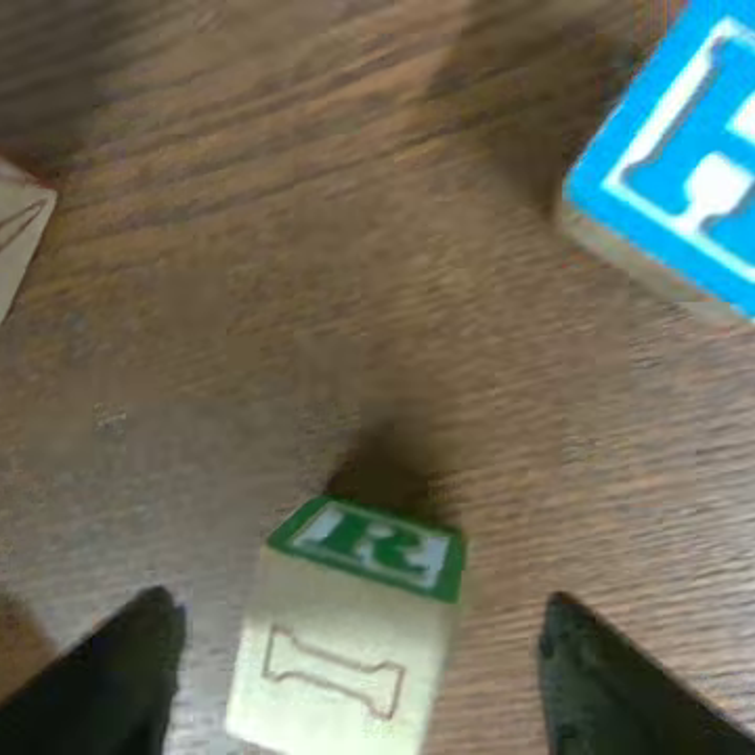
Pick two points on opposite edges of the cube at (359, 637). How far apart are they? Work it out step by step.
Physical span ≈ 2.9 cm
Edges: (247, 610), (445, 658)
Span in the image = √((445 - 247)² + (658 - 610)²) = 204 px
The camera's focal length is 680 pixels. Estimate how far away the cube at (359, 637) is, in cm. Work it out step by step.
Distance = focal length × physical span / span in the image = 680 × 2.9 / 204 = 9.7 cm
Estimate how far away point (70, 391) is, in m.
0.140
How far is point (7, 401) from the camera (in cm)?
14.4
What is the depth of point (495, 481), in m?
0.120
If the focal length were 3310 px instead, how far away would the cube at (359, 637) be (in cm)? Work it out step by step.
Distance = focal length × physical span / span in the image = 3310 × 2.9 / 204 = 47.1 cm
